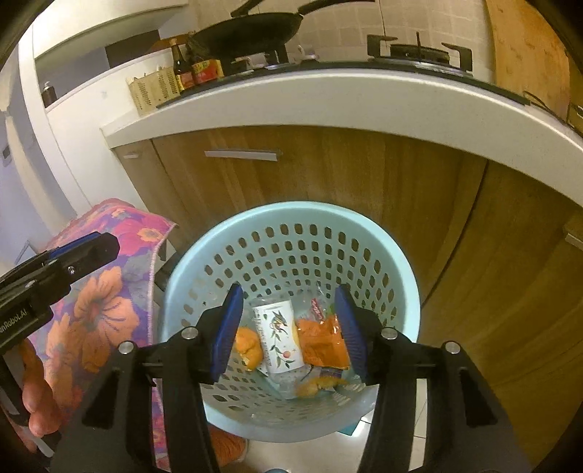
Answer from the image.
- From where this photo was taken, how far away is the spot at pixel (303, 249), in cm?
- 33.1 cm
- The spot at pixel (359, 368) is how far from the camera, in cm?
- 7.2 cm
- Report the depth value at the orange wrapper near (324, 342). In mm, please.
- 284 mm
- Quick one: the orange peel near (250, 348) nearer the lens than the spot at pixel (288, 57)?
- yep
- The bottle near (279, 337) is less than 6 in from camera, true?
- nope
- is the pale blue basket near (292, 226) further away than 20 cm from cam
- yep
